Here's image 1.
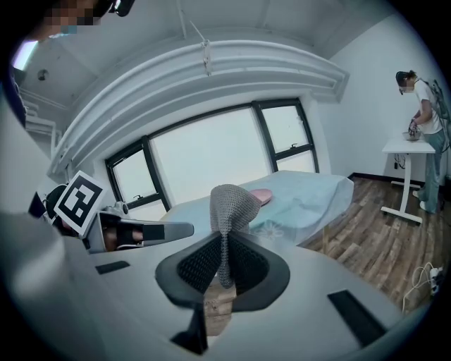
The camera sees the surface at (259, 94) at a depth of 117.9 centimetres.
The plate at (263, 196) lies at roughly 64.2 centimetres from the camera.
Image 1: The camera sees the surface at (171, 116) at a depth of 112.8 centimetres.
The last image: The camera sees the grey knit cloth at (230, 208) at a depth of 11.0 centimetres.
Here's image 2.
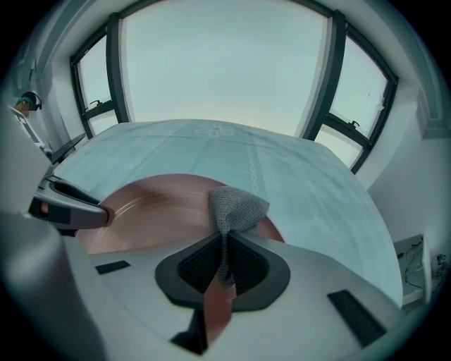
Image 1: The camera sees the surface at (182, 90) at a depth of 101.6 centimetres.
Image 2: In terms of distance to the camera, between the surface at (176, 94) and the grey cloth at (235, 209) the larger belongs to the surface at (176, 94).
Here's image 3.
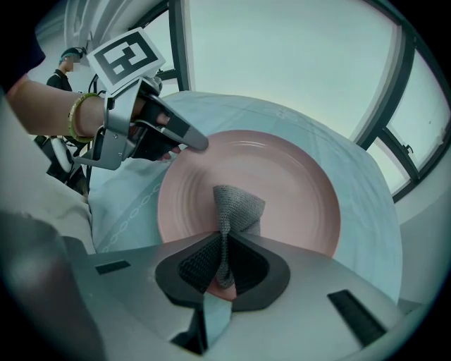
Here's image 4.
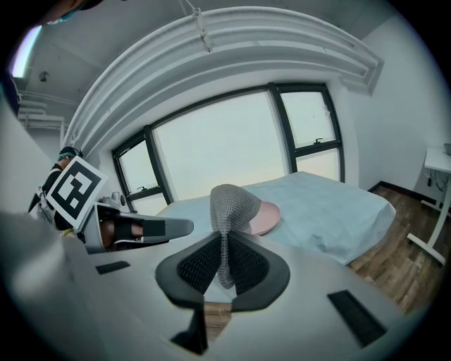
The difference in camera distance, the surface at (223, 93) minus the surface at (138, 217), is 97.1 centimetres.
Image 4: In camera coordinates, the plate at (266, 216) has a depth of 43.5 centimetres.
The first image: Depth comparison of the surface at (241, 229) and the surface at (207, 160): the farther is the surface at (207, 160).
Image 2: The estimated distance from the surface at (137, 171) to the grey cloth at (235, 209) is 22.2 centimetres.
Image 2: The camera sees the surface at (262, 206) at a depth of 12.6 centimetres.
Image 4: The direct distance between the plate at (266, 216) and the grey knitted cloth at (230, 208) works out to 38.9 centimetres.
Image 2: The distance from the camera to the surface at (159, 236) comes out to 10.9 centimetres.
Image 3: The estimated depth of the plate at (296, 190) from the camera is 15.4 centimetres.
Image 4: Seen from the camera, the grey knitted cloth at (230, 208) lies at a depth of 11.3 centimetres.
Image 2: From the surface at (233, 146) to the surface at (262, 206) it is 21.4 centimetres.
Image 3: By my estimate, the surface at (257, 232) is 12.4 centimetres from the camera.
